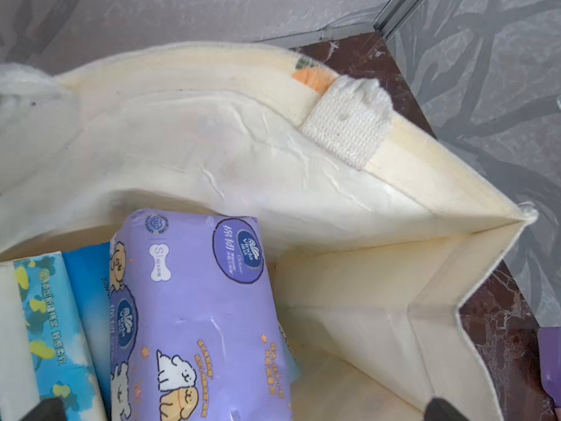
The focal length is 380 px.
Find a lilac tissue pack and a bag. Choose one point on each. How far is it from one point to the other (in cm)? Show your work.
Lilac tissue pack: at (201, 396), depth: about 20.5 cm
Bag: at (212, 129), depth: about 21.2 cm
Offset in the image plane: about 13.8 cm
Depth offset = 21.2 - 20.5 = 0.7 cm
Straight-line distance = sqrt(offset in the image plane^2 + depth offset^2) = sqrt(13.8^2 + 0.7^2) = 13.8 cm
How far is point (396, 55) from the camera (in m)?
0.71
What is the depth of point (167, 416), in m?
0.19
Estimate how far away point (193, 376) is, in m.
0.21
